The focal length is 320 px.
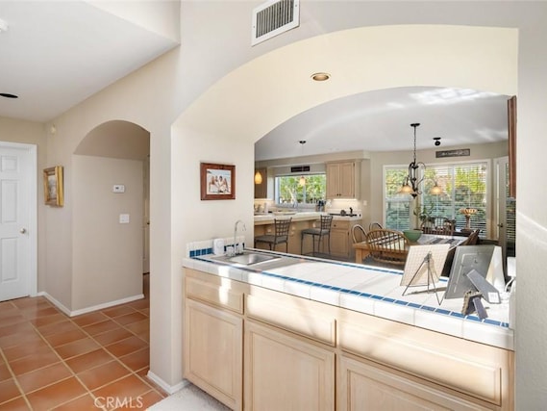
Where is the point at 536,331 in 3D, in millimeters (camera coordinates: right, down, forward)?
(879, 421, 1069)

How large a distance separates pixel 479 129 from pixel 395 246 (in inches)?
117

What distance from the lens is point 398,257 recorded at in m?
3.87

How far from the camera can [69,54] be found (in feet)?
7.85

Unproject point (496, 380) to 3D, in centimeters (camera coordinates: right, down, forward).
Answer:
(80, 63, 114)

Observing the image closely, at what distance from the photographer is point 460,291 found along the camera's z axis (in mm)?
1361

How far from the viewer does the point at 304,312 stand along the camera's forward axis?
1.67 meters

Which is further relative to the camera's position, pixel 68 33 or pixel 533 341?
pixel 68 33

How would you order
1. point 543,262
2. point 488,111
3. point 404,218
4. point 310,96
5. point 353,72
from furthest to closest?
1. point 404,218
2. point 488,111
3. point 310,96
4. point 353,72
5. point 543,262

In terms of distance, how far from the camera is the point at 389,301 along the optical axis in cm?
141

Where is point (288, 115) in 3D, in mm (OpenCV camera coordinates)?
(127, -739, 2625)

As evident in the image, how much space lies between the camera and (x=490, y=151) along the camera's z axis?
650cm

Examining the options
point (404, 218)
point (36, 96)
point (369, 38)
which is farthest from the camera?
point (404, 218)

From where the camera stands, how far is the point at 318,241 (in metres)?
7.57

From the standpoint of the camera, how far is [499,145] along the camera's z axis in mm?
6377

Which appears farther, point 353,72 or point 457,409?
point 353,72

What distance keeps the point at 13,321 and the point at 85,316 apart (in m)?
0.74

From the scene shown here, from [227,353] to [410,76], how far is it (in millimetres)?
2027

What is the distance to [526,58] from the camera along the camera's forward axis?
3.55 ft

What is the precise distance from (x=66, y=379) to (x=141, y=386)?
63 centimetres

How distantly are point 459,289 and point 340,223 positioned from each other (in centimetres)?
630

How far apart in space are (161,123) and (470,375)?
7.87 feet

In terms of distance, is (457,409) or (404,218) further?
(404,218)
